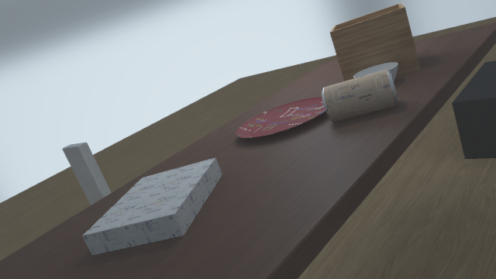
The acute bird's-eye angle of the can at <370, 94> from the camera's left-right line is 17 deg.
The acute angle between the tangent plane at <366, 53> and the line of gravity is 0 deg.
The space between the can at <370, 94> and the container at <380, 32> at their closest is 18 centimeters.
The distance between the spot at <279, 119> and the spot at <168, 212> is 43 centimeters.
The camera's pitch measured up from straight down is 75 deg.
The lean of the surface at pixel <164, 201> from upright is 90 deg.
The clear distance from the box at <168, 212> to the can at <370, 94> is 21 centimeters.
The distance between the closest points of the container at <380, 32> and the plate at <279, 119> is 8 centimeters.
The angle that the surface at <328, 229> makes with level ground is 90 deg.
